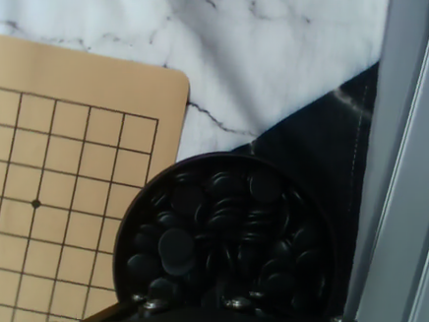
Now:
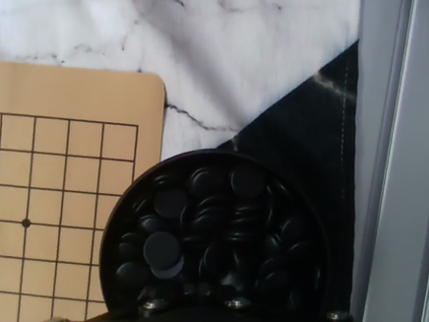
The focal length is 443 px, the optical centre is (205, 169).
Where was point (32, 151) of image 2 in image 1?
[50, 133]
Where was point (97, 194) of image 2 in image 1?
[111, 182]
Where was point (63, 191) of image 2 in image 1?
[77, 176]
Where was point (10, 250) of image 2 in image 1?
[16, 229]
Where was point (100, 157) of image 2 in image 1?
[118, 146]
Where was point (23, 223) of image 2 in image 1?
[32, 203]
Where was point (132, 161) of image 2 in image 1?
[149, 154]
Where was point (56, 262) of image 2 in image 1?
[62, 245]
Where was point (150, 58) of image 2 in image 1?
[177, 55]
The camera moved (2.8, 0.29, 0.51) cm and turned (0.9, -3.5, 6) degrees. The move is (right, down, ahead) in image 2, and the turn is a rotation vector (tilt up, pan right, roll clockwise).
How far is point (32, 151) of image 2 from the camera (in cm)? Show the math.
In image 1: (50, 133)
Lens distortion: small
With the camera's turn undone = (50, 133) rotated by (-0.9, 3.5, -6) degrees = (77, 155)
Shift in x = 77 - 32 = 45 px
Pixels from centre = 77 - 205 = -128 px
Depth = (focal length · move right - pixels from centre · move ahead) / shift = (443 · 2.8 - (-128) · 0.51) / 45 = (1240.4 - (-65.28)) / 45 = 1305.68 / 45 = 29.0 cm
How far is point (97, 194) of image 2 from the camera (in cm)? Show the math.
In image 1: (111, 182)
Lens distortion: small
With the camera's turn undone = (111, 182) rotated by (-0.9, 3.5, -6) degrees = (141, 197)
Shift in x = 141 - 97 = 44 px
Pixels from centre = 141 - 205 = -64 px
Depth = (focal length · move right - pixels from centre · move ahead) / shift = (443 · 2.8 - (-64) · 0.51) / 44 = (1240.4 - (-32.64)) / 44 = 1273.04 / 44 = 28.9 cm
